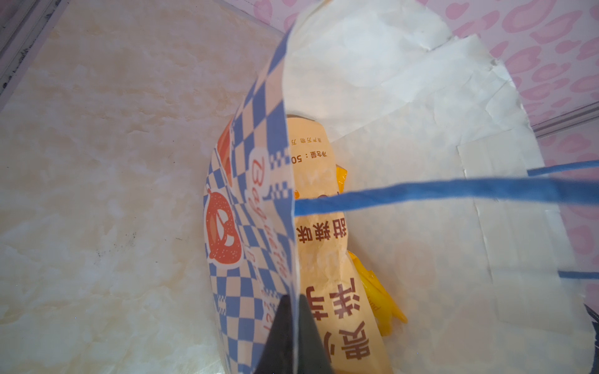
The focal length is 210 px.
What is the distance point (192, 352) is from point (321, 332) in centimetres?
18.8

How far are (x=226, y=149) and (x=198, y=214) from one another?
21.3cm

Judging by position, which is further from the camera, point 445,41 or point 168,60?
point 168,60

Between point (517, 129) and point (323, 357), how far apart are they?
0.189m

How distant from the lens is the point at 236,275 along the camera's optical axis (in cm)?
17.9

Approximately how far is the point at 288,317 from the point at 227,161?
0.277 ft

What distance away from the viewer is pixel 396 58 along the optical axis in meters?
0.129

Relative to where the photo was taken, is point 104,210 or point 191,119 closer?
point 104,210

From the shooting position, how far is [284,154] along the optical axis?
7.5 centimetres

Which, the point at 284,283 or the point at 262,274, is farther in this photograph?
the point at 262,274

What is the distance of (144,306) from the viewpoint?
25.5cm

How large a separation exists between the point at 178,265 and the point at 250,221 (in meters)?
0.225

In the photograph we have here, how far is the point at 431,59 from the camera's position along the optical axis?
136mm

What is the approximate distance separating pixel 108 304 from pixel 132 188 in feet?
0.429

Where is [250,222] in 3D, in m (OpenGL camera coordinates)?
(-0.023, -0.018, -0.115)

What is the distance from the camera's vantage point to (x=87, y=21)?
0.308m

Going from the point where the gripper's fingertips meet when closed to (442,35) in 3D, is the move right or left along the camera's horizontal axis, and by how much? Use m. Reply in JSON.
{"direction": "right", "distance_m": 0.088}

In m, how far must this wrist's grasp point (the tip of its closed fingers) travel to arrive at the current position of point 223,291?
0.138

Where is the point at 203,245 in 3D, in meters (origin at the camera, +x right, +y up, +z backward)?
(-0.127, -0.078, -0.296)

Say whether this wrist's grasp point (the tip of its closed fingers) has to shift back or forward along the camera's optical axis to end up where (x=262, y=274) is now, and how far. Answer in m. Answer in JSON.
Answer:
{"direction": "forward", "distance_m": 0.033}

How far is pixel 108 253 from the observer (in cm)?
25.3

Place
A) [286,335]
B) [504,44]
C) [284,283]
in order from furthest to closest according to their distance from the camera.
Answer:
[504,44]
[284,283]
[286,335]

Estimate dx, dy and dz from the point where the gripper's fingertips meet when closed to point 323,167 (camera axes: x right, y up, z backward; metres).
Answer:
(0.027, 0.067, -0.089)

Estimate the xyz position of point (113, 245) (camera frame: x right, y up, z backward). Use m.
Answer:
(-0.221, -0.068, -0.257)

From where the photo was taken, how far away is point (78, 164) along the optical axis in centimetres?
26.3

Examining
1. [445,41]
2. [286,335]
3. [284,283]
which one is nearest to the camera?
[286,335]

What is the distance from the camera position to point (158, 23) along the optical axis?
352 millimetres
